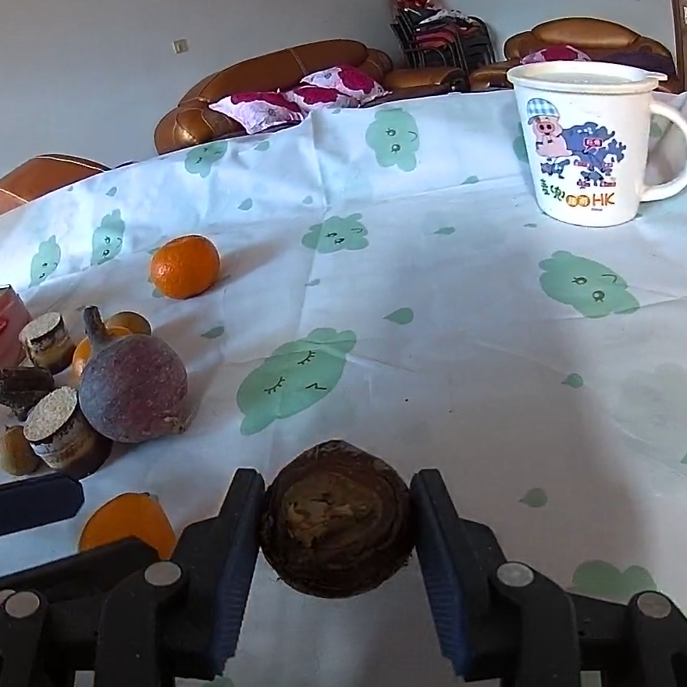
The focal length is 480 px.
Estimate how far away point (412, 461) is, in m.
0.162
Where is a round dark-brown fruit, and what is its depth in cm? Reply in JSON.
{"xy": [338, 528], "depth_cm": 9.9}
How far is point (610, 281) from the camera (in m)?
0.213
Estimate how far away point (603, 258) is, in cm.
23.2
